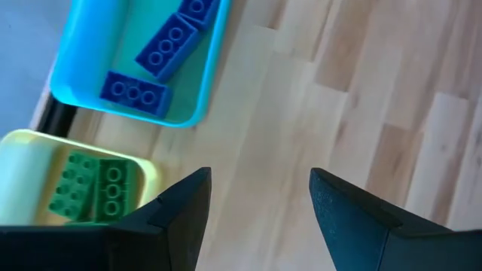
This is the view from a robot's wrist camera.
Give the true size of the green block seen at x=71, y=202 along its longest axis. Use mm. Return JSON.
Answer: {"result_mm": 63}
